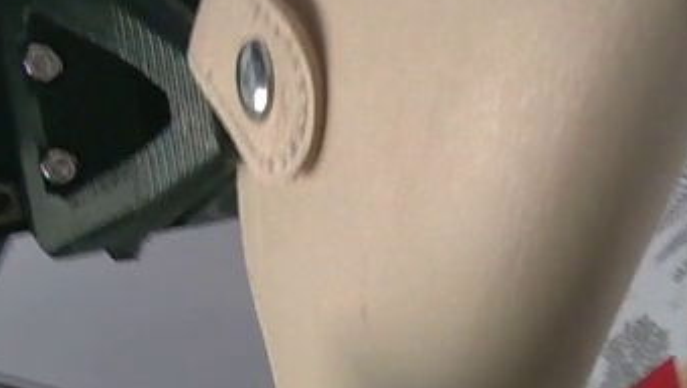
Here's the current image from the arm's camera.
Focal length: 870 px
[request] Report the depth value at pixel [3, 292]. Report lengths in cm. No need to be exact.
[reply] 81 centimeters
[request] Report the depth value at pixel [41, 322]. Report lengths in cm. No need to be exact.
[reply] 82 centimeters
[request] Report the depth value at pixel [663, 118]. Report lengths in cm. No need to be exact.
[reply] 6 centimeters
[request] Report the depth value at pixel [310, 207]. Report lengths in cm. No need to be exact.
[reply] 11 centimeters
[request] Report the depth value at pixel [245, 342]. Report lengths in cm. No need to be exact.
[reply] 85 centimeters
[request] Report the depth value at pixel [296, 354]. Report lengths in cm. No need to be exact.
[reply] 12 centimeters
